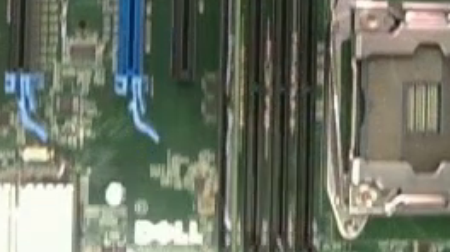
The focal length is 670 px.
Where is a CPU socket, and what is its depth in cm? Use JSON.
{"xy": [420, 111], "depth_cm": 26.8}
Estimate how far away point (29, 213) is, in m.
0.253
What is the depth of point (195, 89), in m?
0.265
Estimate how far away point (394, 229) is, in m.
0.268
